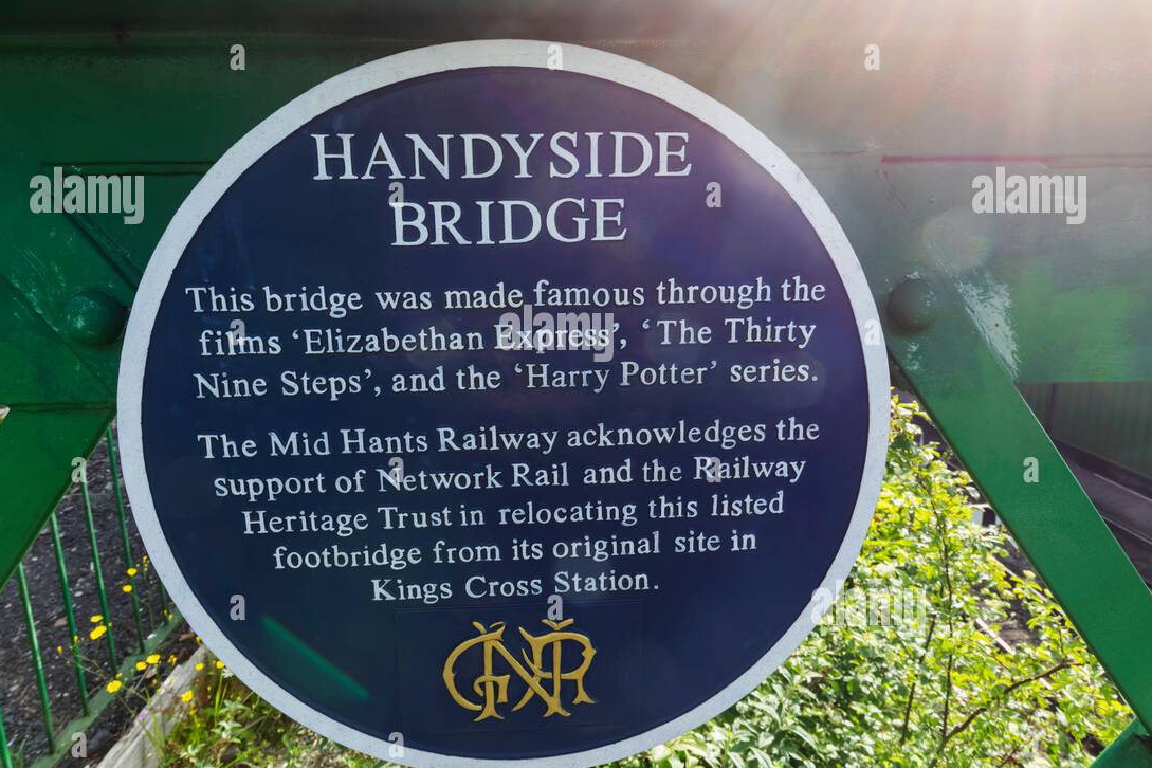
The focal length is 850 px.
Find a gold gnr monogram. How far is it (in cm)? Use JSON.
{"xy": [523, 669], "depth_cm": 58.2}
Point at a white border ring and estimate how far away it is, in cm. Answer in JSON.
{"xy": [387, 78], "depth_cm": 51.9}
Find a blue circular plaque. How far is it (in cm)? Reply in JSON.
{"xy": [505, 408], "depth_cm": 55.2}
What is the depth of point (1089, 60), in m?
0.563
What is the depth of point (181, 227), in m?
0.522
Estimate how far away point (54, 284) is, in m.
0.542
